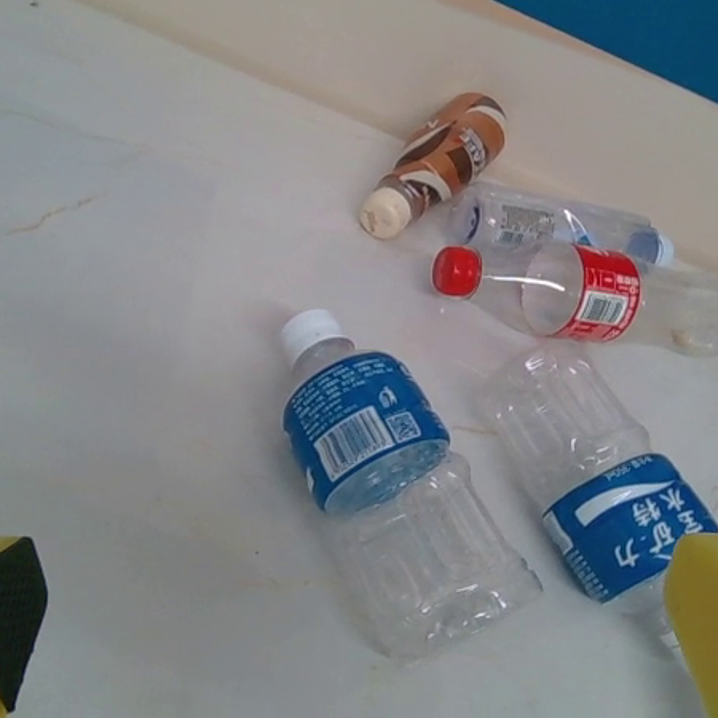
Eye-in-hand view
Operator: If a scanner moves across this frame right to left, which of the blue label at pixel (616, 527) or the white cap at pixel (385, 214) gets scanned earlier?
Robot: the blue label
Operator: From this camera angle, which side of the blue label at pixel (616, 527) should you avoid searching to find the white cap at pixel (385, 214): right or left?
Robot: right
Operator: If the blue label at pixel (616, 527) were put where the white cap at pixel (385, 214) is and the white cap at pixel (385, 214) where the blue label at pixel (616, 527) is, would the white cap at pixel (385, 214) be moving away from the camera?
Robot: no
